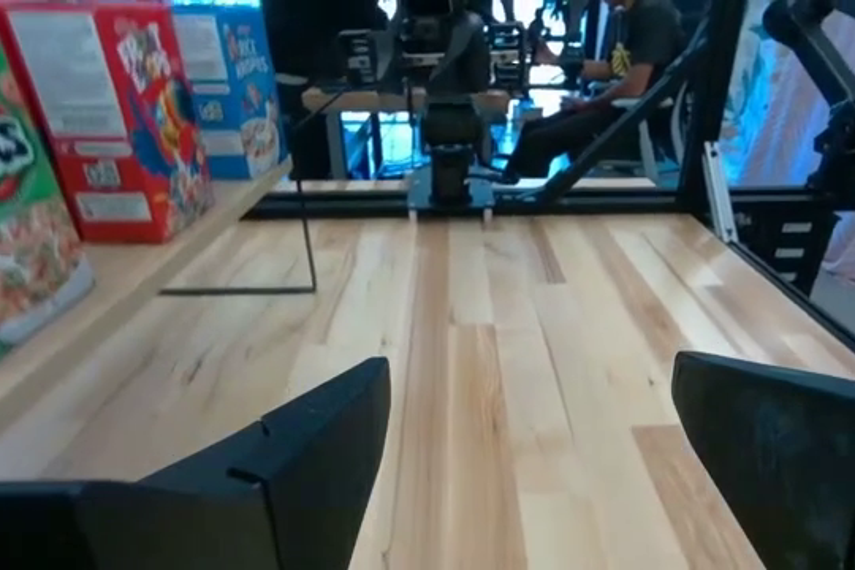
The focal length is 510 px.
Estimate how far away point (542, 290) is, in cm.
56.4
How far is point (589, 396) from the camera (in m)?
0.406
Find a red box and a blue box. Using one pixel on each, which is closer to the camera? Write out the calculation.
Red box: at (92, 49), depth ≈ 24.2 cm
Blue box: at (219, 30), depth ≈ 35.1 cm
Depths: 24.2 < 35.1
Closer: red box
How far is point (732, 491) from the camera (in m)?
0.087
